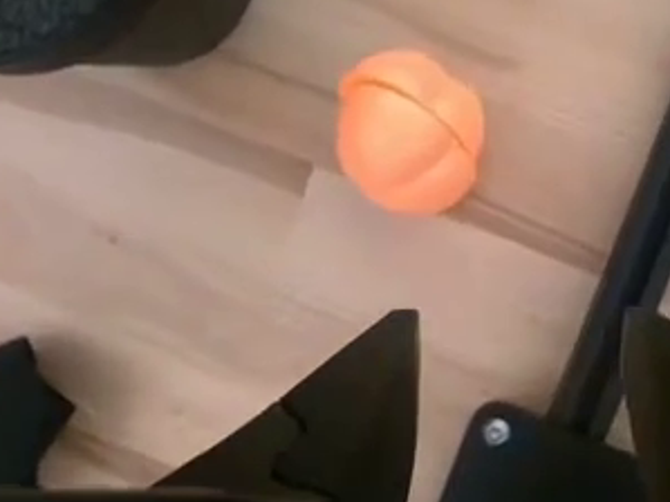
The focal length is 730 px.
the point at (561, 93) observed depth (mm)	252
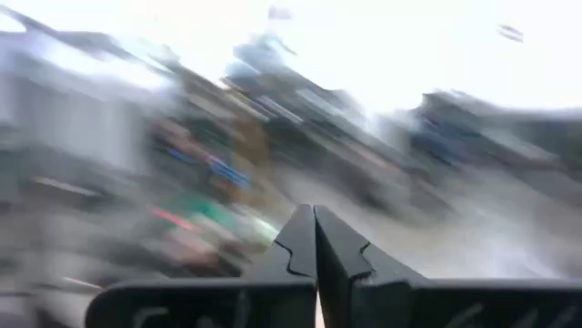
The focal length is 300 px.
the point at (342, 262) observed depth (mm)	70
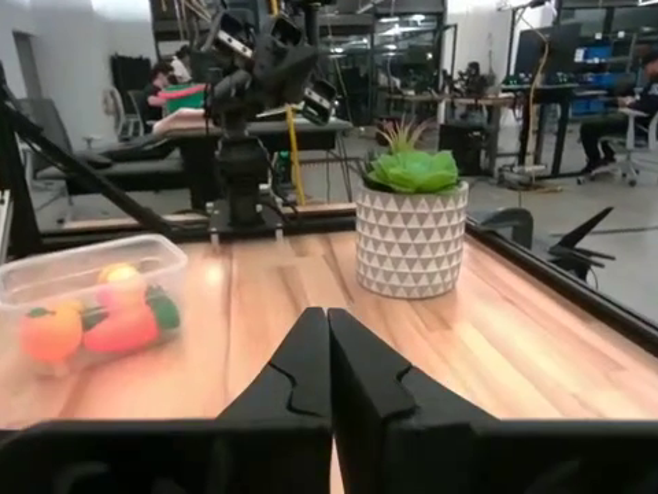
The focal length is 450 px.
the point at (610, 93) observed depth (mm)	4823
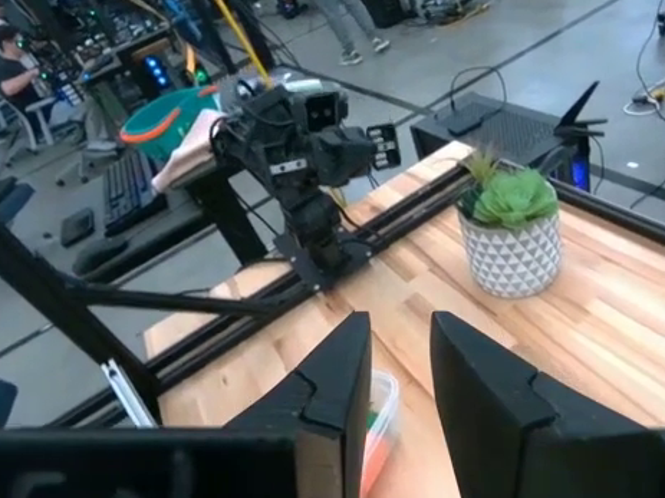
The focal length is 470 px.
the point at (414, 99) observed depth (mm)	3495
